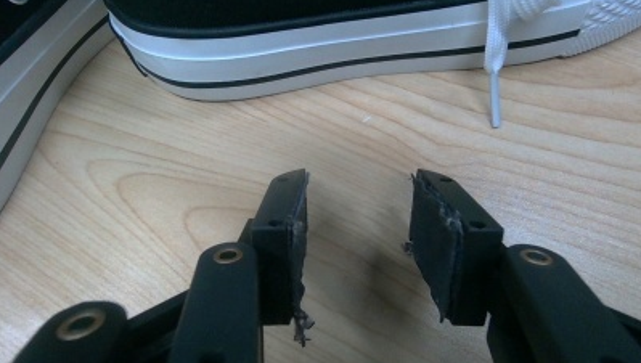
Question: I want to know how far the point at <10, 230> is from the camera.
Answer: 11.7 centimetres.

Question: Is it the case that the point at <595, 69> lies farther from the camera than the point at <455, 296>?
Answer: Yes.

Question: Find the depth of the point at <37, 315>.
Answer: 10.4 centimetres.

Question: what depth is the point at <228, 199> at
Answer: 11.9 centimetres.

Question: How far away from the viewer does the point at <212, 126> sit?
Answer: 13.2 centimetres.

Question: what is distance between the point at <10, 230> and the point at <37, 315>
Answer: 3.3 centimetres.

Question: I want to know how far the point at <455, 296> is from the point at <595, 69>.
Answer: 12.5 centimetres.

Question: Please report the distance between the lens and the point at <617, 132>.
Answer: 12.4 centimetres.

